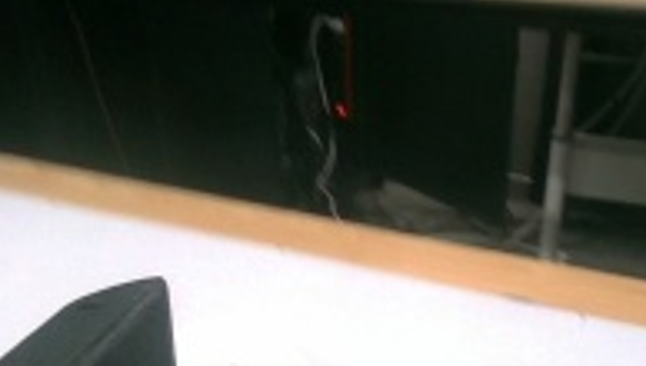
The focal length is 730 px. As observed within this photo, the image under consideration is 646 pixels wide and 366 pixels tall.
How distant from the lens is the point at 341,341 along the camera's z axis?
0.39 meters

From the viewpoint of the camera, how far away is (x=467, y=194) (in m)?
2.23

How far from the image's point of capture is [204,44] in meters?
1.70

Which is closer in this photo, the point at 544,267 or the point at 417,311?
the point at 417,311

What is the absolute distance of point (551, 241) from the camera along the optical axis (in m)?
1.86

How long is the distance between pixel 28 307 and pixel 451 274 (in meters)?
0.26

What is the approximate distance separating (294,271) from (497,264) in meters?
0.14

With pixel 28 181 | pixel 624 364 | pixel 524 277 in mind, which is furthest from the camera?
pixel 28 181

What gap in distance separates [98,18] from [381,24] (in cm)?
97.9

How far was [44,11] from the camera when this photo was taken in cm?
141.7

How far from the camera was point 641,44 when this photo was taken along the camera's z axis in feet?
6.27

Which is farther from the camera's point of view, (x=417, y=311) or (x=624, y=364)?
(x=417, y=311)

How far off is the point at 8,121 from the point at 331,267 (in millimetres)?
1120

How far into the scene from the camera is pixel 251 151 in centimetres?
176.6

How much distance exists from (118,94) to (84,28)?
0.16 meters

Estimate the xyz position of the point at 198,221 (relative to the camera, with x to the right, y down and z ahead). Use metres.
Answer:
(-0.096, 0.031, 0.578)

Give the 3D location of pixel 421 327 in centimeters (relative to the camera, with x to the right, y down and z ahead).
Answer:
(5.5, 8.1, 39.7)

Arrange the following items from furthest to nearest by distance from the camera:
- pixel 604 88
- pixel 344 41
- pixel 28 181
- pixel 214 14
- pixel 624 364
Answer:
1. pixel 344 41
2. pixel 604 88
3. pixel 214 14
4. pixel 28 181
5. pixel 624 364

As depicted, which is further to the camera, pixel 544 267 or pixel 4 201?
pixel 4 201

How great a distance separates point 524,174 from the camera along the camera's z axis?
7.147ft

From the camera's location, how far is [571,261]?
2012 millimetres

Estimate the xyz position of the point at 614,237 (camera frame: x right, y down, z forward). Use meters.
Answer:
(0.898, 0.167, 2.147)

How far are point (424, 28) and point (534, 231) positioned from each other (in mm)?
682
